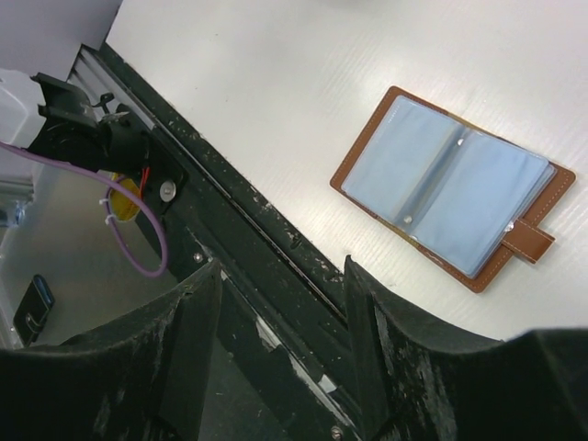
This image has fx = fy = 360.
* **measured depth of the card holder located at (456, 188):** 27.2 cm
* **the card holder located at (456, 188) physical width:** 10.1 cm
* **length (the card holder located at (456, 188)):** 17.1 cm
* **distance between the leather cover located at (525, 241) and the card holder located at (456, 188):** 6.0 cm
